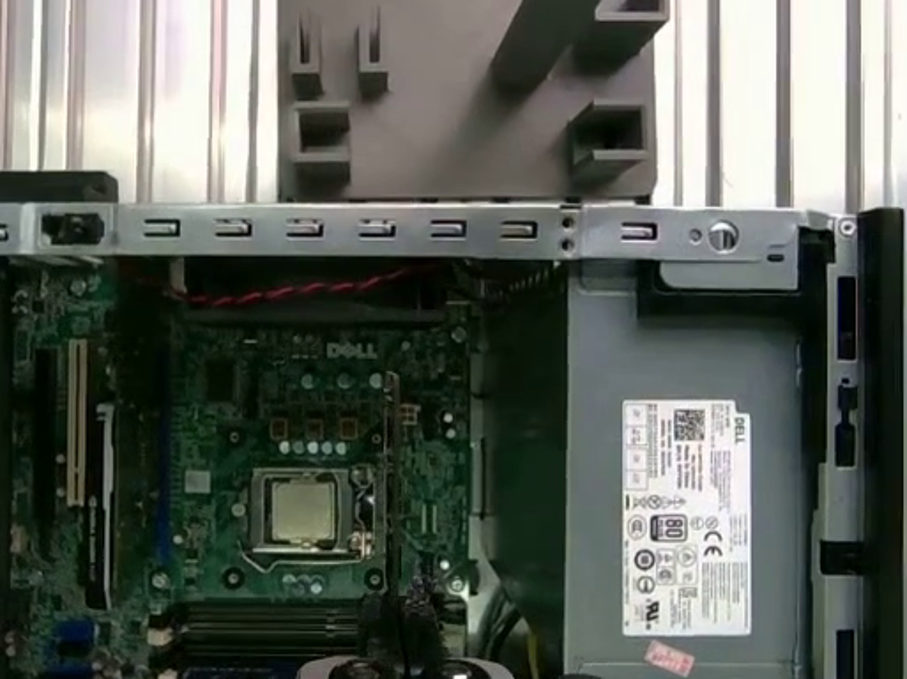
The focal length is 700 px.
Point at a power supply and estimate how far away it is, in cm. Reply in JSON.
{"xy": [690, 515], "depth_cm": 22.9}
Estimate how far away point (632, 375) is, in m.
0.23
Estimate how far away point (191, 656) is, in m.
0.36
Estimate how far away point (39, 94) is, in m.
0.39
